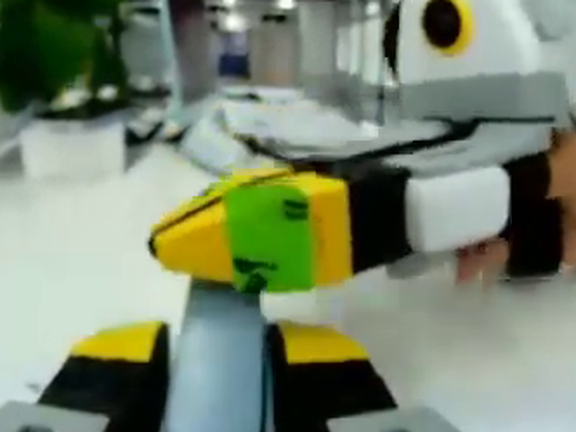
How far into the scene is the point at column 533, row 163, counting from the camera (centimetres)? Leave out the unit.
11.3
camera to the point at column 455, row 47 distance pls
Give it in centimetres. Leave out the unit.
12.8
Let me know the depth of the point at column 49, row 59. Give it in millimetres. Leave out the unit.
252
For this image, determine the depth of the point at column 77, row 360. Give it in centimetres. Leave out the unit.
7.9
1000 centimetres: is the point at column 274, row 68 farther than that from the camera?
Nope.
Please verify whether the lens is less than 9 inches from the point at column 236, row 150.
Nope.
